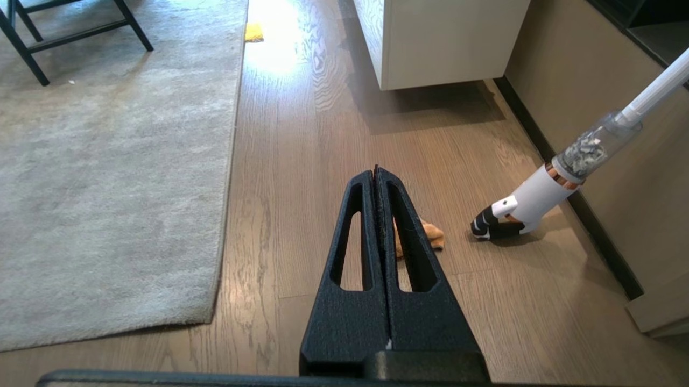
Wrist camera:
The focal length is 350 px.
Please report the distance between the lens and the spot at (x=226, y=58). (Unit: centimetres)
136.5
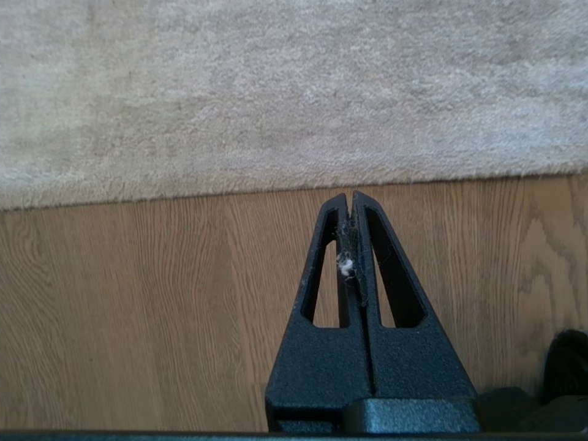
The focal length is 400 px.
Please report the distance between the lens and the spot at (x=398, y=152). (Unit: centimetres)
47.6
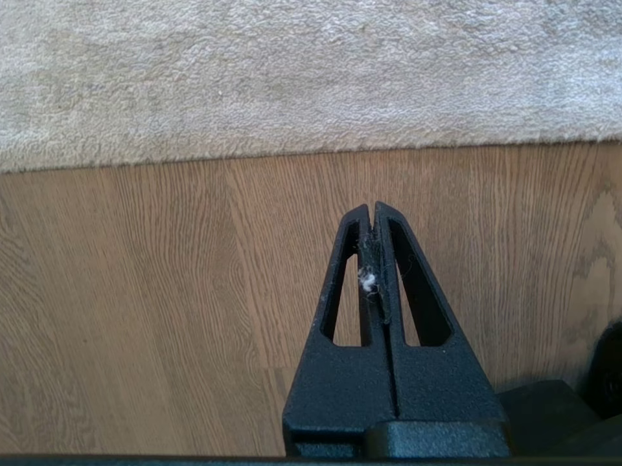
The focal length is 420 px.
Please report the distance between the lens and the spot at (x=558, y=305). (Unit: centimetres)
47.5
